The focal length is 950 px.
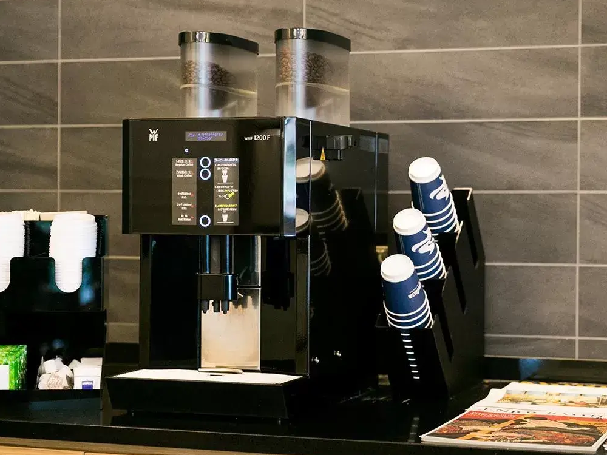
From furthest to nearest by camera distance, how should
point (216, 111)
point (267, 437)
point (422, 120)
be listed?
point (422, 120)
point (216, 111)
point (267, 437)

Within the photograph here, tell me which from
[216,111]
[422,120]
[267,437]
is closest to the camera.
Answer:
[267,437]

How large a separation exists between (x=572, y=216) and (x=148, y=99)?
1.05 metres

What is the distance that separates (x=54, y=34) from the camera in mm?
2422

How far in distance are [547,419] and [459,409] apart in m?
0.18

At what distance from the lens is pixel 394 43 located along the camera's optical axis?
2182mm

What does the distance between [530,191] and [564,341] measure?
34 centimetres

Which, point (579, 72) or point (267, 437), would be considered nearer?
point (267, 437)

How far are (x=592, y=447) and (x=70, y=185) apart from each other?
4.89 feet

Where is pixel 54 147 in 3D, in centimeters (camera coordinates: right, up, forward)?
(-62, 20, 242)

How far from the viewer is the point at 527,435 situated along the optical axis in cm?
146

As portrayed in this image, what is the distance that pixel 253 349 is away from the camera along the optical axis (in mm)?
1657

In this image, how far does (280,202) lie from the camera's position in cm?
156

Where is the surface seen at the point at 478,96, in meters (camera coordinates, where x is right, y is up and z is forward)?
(0.39, 0.29, 2.13)

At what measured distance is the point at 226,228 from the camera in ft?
5.19

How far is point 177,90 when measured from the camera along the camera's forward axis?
2.34 m

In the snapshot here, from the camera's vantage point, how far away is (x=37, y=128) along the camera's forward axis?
2.43 meters

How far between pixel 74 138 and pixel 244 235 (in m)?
0.96

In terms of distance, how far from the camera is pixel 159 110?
2350mm

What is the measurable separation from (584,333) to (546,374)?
121 millimetres

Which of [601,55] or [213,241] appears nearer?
[213,241]

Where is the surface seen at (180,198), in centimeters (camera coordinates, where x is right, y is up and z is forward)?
(-21, 5, 161)

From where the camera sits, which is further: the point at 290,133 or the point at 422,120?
the point at 422,120
